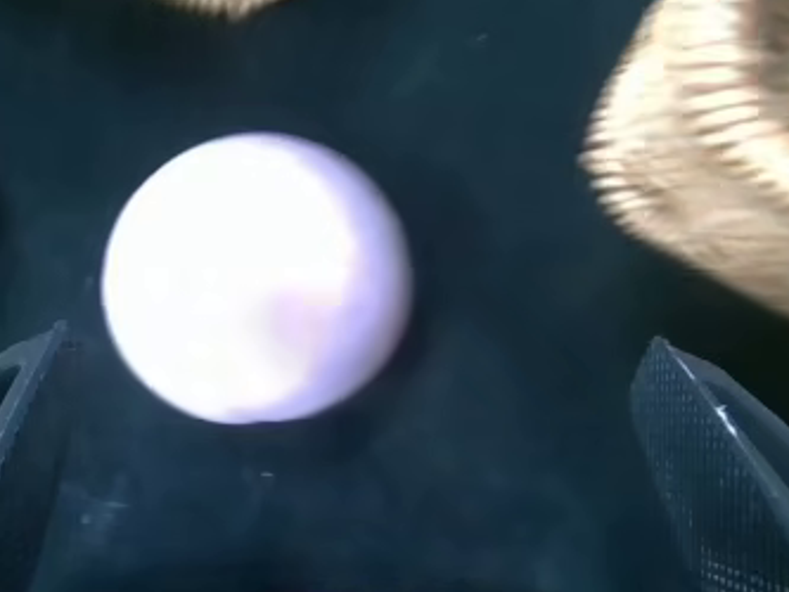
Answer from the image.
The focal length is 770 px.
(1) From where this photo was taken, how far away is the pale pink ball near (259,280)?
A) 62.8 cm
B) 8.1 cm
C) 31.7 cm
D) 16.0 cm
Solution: D) 16.0 cm
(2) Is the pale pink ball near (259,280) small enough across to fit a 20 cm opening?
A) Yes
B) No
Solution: A) Yes
